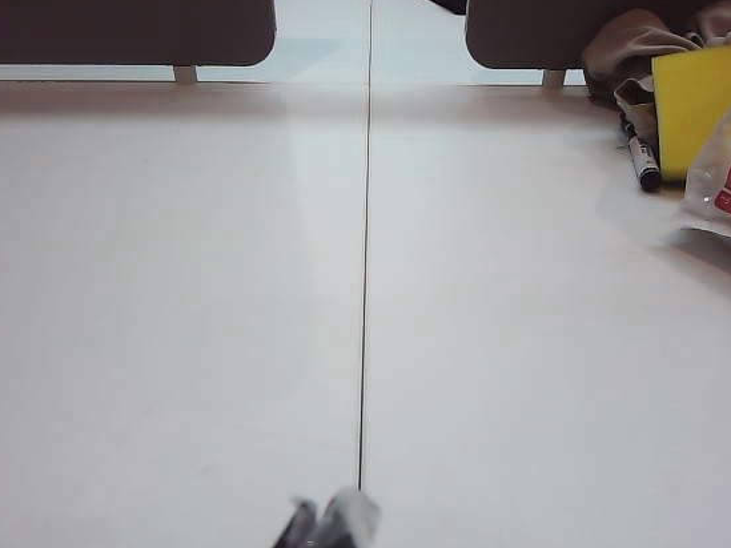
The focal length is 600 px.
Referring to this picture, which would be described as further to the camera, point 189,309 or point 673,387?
point 189,309

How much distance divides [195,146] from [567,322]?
0.354 meters

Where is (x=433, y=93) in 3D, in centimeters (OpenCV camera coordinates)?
(7.4, -19.5, 65.4)

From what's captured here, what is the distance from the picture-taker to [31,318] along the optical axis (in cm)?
33.7

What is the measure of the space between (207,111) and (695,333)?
1.560ft

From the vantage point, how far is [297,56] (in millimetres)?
764

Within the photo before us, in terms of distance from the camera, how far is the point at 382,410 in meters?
0.282

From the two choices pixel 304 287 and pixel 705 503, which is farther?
pixel 304 287

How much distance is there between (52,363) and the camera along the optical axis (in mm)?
307

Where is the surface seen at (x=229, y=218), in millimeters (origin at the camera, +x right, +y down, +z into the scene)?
(-95, -39, 428)

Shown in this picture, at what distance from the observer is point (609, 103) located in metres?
0.624

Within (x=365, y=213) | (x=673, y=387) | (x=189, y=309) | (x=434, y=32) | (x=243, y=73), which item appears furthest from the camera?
(x=434, y=32)

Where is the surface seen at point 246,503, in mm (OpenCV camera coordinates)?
(-47, 91, 242)

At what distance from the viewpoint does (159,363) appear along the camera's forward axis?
30.7 cm

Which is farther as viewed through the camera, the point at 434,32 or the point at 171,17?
the point at 434,32

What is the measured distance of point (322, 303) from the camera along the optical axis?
34.8 centimetres

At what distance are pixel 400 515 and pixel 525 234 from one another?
0.769 ft

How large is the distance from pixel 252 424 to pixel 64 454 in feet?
0.257

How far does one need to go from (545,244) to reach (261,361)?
0.682ft

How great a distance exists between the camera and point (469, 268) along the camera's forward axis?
1.244ft

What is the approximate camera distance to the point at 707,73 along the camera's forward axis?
18.07 inches

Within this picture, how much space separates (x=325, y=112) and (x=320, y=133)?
0.175 feet

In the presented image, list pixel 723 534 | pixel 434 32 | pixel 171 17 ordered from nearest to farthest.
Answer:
pixel 723 534 < pixel 171 17 < pixel 434 32
